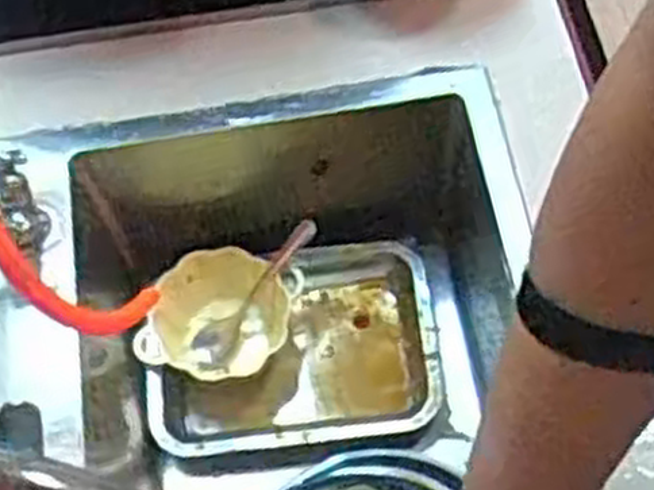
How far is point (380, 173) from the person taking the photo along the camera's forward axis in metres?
0.947

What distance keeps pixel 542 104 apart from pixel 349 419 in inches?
12.44

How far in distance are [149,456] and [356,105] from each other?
13.42 inches

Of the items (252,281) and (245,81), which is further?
(252,281)

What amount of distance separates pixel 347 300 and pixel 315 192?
113 millimetres

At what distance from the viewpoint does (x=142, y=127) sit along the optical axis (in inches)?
33.94

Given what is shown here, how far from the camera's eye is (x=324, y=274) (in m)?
0.992

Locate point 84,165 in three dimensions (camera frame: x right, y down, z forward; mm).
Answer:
(-191, -63, 857)

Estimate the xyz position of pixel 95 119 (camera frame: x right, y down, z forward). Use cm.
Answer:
(-18.5, -10.0, 86.8)

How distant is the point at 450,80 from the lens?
86.5 centimetres

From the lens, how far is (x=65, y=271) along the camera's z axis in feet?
2.718

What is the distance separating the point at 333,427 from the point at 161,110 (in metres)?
0.303

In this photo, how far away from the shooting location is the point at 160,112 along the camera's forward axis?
34.04 inches

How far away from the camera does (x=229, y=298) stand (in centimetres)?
96.3

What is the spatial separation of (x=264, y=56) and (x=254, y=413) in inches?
12.59

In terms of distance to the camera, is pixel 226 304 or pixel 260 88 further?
pixel 226 304

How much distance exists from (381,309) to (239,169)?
190 millimetres

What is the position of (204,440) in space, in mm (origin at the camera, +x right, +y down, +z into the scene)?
(-104, 166, 904)

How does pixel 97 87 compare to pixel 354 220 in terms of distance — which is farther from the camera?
pixel 354 220

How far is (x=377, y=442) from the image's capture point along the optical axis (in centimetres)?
91.4

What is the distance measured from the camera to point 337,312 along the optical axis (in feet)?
3.271
